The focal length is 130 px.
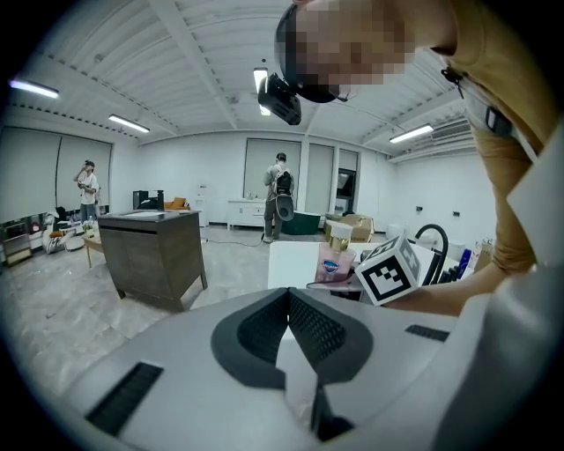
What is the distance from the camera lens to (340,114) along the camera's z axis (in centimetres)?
231.8

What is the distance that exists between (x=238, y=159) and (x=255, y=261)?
2865 millimetres

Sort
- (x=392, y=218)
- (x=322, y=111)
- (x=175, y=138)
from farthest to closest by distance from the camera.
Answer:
(x=392, y=218) > (x=175, y=138) > (x=322, y=111)

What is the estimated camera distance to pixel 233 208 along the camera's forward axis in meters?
3.088

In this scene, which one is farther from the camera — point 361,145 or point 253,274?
point 361,145

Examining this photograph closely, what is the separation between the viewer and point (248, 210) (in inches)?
122.97

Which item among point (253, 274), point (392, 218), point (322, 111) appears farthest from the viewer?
point (392, 218)

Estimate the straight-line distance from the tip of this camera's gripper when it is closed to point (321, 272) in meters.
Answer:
0.139

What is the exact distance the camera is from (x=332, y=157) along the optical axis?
355.1cm

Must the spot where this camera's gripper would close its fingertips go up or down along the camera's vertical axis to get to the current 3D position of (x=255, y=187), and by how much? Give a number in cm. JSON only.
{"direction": "up", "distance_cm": 104.8}

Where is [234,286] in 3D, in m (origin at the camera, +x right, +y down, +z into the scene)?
(-0.519, 0.666, 1.243)

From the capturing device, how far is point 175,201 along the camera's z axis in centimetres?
318.4

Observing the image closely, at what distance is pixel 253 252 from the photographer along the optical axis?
2.082 m

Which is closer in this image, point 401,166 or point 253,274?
point 253,274

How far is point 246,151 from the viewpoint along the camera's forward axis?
336.1 centimetres

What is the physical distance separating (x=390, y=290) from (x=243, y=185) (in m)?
3.782

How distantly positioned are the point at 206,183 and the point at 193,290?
3.155 m

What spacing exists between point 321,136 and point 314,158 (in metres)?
0.675

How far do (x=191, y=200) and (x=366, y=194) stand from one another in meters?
5.242

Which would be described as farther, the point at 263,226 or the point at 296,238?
the point at 263,226

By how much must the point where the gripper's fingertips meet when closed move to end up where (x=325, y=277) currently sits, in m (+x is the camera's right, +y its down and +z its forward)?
(0.066, 0.048, 0.115)

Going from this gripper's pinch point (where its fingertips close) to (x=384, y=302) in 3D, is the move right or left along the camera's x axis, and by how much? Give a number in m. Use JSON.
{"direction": "right", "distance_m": 0.128}

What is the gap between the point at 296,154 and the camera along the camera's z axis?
11.408 ft

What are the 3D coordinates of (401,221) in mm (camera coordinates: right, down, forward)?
(3698, -36, 3403)

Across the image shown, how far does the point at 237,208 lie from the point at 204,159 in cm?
180.7

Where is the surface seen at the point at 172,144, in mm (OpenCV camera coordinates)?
(-3445, -2413, 2949)

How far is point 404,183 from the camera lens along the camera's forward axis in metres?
3.277
